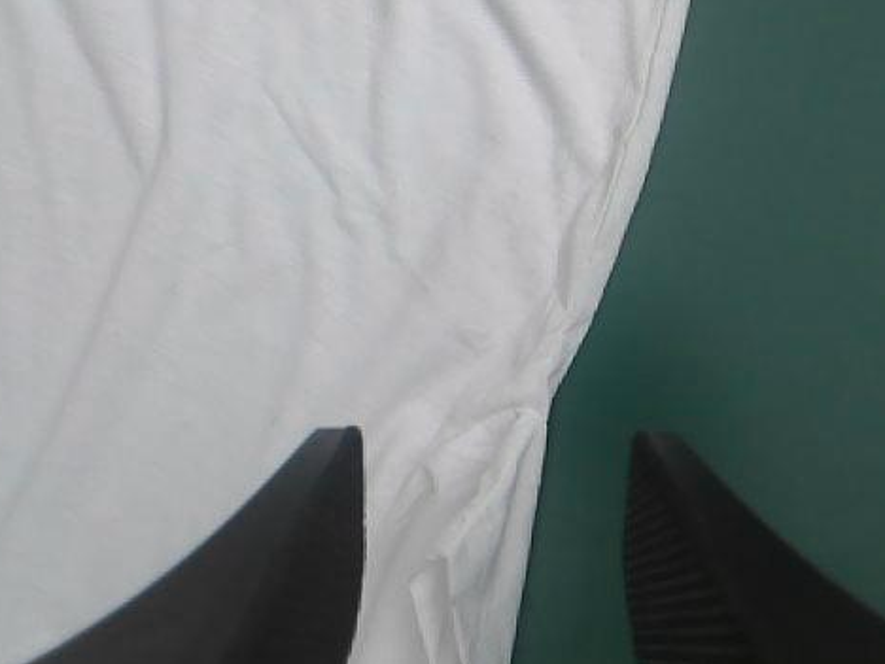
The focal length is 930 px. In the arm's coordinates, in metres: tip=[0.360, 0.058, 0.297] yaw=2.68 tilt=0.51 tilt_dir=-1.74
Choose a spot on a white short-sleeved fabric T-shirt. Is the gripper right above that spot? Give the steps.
White short-sleeved fabric T-shirt: pixel (269, 129)
Spot straight below the gripper: (578, 417)
Gap right in the picture ≈ -0.120 m
Gap up in the picture ≈ 0.106 m
Picture right, in the arm's axes = (cos(yaw), sin(yaw)) = (cos(2.68), sin(2.68)) = (-0.895, 0.445)
Picture up, in the arm's axes = (-sin(yaw), cos(yaw)) = (-0.445, -0.895)
Move = gap right · picture right + gap up · picture up = -0.120 · (-0.895, 0.445) + 0.106 · (-0.445, -0.895) = (0.060, -0.148) m
New position = tip + move = (0.360, 0.058) + (0.060, -0.148) = (0.420, -0.090) m
Distance to move = √(0.060² + (-0.148)²) = 0.160 m
Lined up (within 0.02 m)? 0.160 ≥ 0.02, so no
